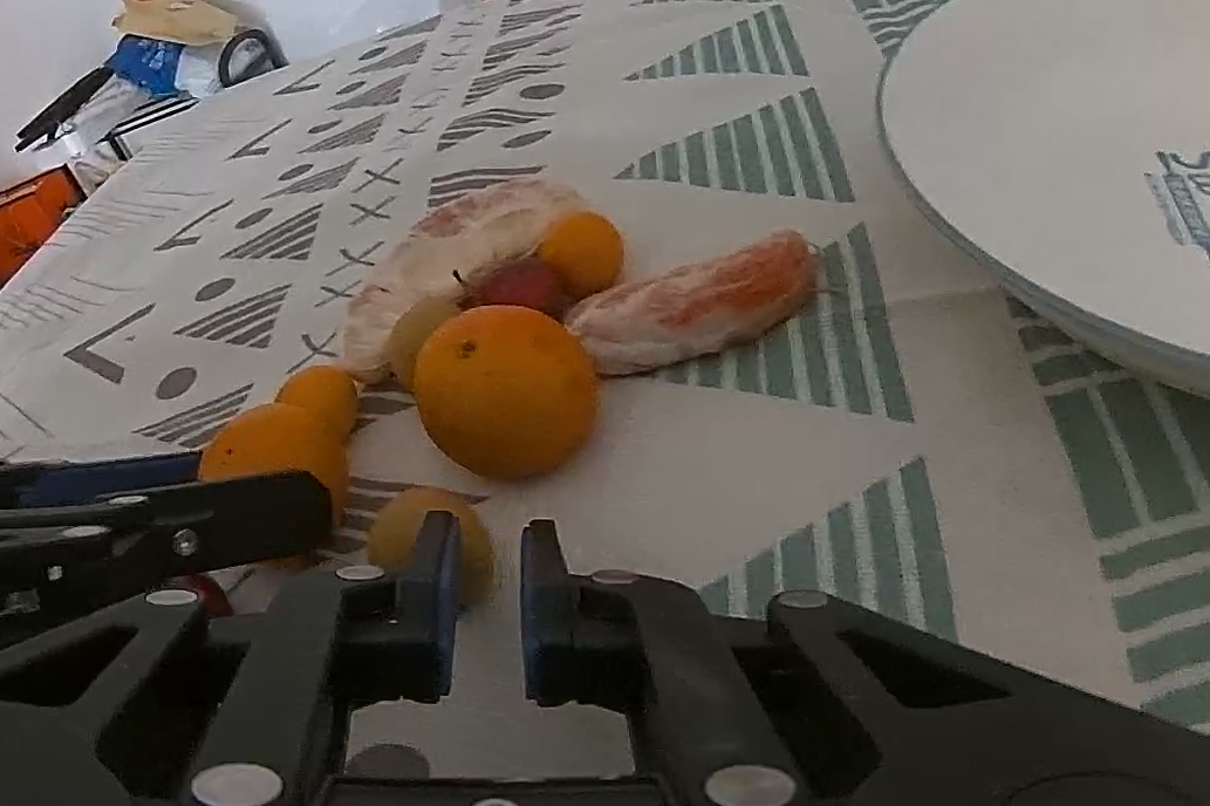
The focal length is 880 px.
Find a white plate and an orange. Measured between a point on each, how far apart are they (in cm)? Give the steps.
White plate: pixel (1170, 147), depth: about 19.4 cm
Orange: pixel (506, 390), depth: about 19.0 cm
Offset across the image: about 20.4 cm
Depth offset = 19.4 - 19.0 = 0.4 cm
Distance = sqrt(offset across the image^2 + depth offset^2) = sqrt(20.4^2 + 0.4^2) = 20.4 cm
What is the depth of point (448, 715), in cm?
16.2
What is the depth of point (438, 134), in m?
0.358
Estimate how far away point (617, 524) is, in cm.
18.4
